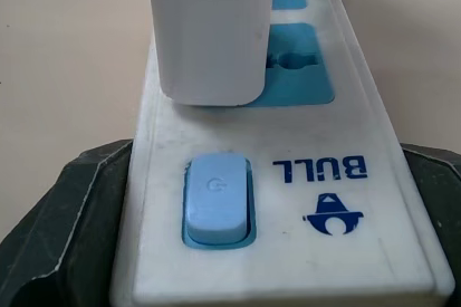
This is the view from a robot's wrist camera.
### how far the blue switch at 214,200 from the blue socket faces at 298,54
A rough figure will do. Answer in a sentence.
The straight-line distance between the blue switch at 214,200 and the blue socket faces at 298,54 is 48 millimeters.

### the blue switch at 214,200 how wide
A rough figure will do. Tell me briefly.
In reality, the blue switch at 214,200 is 11 millimeters wide.

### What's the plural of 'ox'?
Oxen

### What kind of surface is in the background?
A plain beige surface

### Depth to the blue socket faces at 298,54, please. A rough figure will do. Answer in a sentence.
The distance between the camera and the blue socket faces at 298,54 comes out to 108 millimeters.

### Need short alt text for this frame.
A white and blue power strip seen up close, with dark gripper fingers on both sides.

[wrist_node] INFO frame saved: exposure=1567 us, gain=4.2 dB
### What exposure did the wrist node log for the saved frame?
The logged exposure was 1567 us.

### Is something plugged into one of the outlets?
Yes, a white plug or adapter is sitting over one of them.

